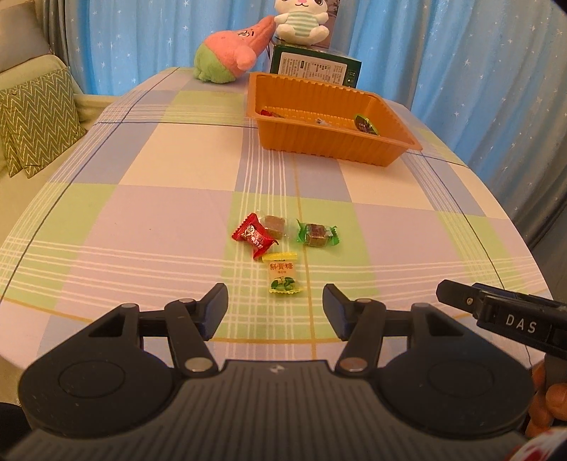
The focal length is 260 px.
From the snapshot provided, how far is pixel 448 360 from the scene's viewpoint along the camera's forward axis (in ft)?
0.17

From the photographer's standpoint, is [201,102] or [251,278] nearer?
[251,278]

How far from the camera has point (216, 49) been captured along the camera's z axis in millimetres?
517

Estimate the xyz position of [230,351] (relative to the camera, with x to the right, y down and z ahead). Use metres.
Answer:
(-0.034, 0.094, 0.177)

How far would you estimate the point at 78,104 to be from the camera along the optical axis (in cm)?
88.9

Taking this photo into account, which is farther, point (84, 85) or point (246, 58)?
point (84, 85)

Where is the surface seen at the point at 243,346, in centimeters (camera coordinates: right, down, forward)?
(-2.4, 9.1, 18.2)

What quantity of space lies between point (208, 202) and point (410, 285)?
0.24 meters

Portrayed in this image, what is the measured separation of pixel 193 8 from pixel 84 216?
2.959 ft

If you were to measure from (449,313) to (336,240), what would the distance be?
0.15 meters

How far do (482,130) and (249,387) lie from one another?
3.890 feet

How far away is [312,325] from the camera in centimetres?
20.3

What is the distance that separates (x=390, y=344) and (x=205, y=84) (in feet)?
2.09

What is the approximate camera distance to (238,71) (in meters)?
0.55

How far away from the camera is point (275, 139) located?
0.36 metres

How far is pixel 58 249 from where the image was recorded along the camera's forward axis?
0.20 m

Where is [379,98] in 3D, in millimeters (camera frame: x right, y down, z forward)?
(212, -259, 473)

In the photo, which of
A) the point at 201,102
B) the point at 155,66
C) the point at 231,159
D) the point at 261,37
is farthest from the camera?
the point at 155,66

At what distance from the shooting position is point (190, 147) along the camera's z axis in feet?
1.18

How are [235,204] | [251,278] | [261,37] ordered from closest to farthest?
[251,278] < [235,204] < [261,37]

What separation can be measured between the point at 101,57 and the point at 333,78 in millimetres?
1140

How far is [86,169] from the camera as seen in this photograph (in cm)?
29.0
